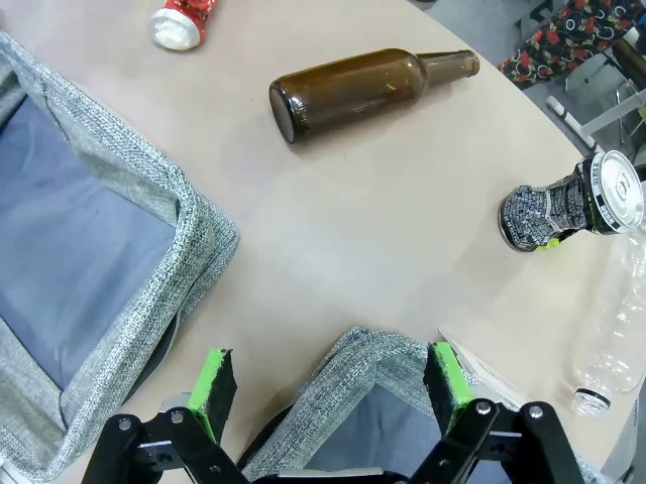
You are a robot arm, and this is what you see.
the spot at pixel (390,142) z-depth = 29.8 centimeters
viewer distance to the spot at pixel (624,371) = 30.4 centimeters
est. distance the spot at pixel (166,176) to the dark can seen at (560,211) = 26.4 centimeters
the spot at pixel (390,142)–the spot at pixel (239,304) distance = 18.0 centimeters
